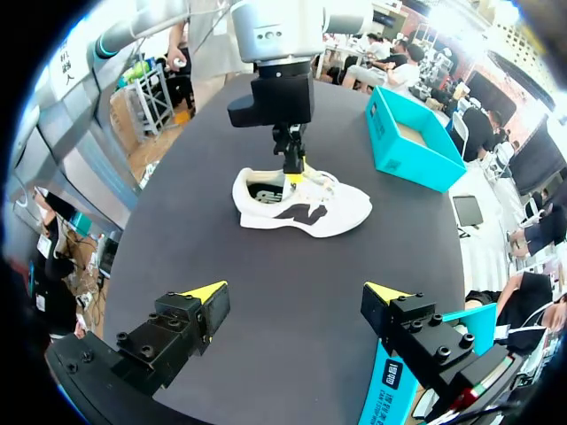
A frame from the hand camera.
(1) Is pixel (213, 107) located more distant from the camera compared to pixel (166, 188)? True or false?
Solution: True
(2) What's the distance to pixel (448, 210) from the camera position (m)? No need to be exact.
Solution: 0.49m.
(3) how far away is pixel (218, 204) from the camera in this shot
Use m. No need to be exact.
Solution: Depth: 0.40m.
